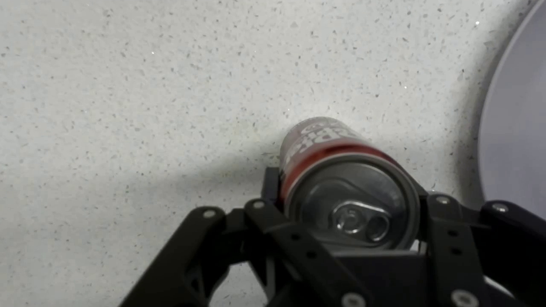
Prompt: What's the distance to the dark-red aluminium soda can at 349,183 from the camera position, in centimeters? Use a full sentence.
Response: Seen from the camera, the dark-red aluminium soda can at 349,183 lies at a depth of 12.5 cm.

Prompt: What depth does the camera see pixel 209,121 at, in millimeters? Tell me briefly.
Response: From the lens, pixel 209,121 is about 229 mm away.

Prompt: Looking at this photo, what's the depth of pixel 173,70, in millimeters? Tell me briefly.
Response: Pixel 173,70 is at a depth of 223 mm.

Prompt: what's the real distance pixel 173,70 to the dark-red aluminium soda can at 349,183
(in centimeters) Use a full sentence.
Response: distance from pixel 173,70 to the dark-red aluminium soda can at 349,183 is roughly 15.8 cm

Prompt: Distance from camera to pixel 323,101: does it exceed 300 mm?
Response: No

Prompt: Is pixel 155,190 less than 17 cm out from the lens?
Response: No

